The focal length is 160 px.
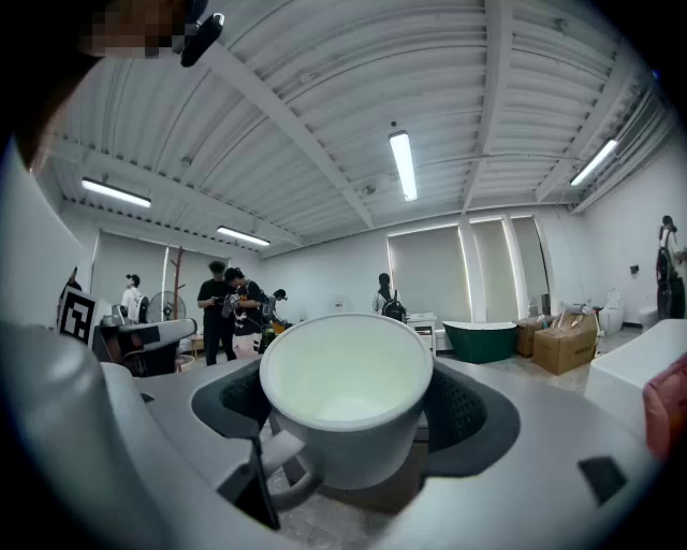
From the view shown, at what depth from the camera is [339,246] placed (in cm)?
458.0

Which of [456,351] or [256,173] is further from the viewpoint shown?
[456,351]

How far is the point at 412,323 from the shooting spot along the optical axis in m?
3.08

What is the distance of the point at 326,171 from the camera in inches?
79.43

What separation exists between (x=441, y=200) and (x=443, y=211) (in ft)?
0.82

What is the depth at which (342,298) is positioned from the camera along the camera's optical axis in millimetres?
4353

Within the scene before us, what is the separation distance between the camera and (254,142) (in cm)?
161.0

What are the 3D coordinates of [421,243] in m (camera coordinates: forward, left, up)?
(3.728, -1.868, 0.773)

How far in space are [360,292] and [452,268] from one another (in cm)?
232.7

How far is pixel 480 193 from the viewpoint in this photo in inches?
105.60

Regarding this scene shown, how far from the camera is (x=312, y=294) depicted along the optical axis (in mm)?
4761

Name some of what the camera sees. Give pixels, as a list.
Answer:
- mug [345,396]

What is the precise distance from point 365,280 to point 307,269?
6.218 ft

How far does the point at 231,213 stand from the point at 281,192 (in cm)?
120.2

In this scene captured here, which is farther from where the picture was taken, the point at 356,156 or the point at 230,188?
the point at 230,188

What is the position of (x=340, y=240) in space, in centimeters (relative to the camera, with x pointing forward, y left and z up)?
(459.7, 11.9, 99.9)

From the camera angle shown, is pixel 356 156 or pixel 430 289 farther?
pixel 430 289

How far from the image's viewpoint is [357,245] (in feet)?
14.29
